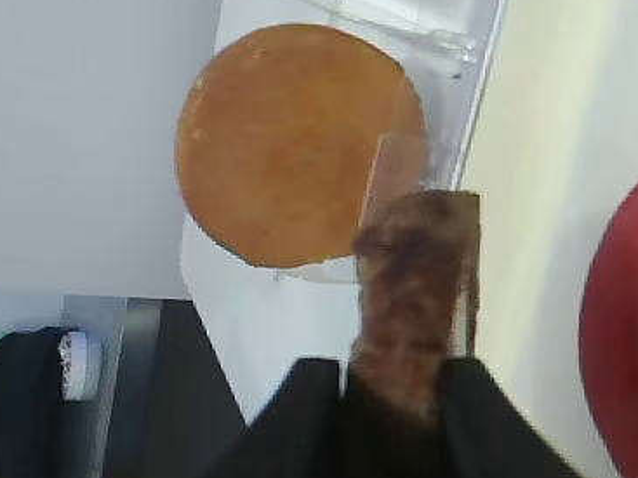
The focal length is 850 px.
what depth is the surface at column 305, row 379 at
Give it in cm.
=> 11.0
what depth is the surface at column 82, row 458 at
Give it in cm.
=> 103.4
what depth is the surface at column 54, row 303 at
Give it in cm.
=> 138.7
what depth is the surface at column 532, row 28 at
Give it in cm.
=> 25.2
